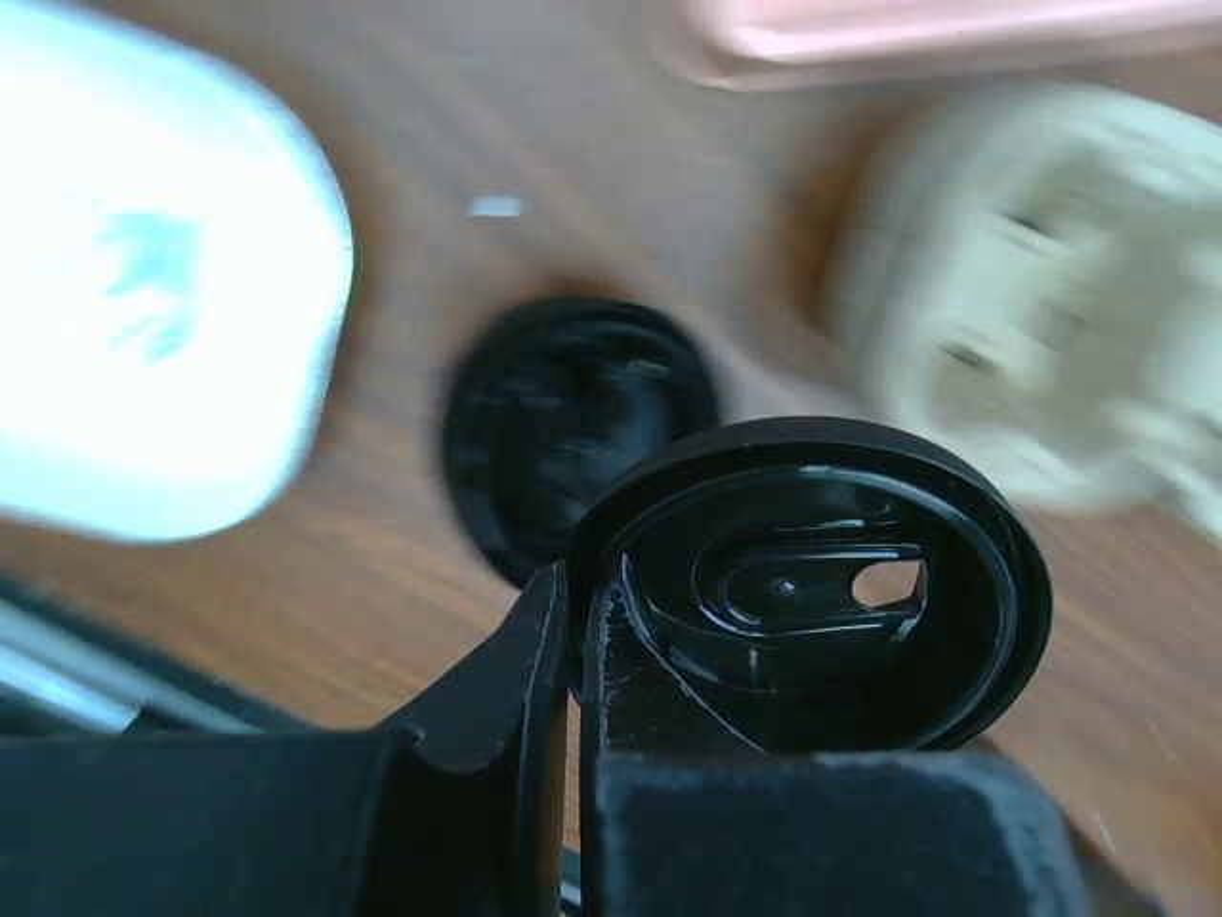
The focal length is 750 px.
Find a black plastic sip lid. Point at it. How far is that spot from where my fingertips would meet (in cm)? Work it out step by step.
Where the fingertips would meet: pixel (582, 587), depth ≈ 14.8 cm
Black plastic sip lid: pixel (736, 543), depth ≈ 13.7 cm
Ahead = object depth - fingertip depth = 13.7 - 14.8 = -1.1 cm
Right of the fingertips ≈ 2.9 cm
Down from the fingertips ≈ -1.0 cm
Straight-line distance = √(ahead² + right² + down²) = √((-1.1)² + 2.9² + (-1.0)²) = 3.3 cm
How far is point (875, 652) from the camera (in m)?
0.148
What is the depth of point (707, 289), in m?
0.262
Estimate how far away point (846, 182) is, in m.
0.253
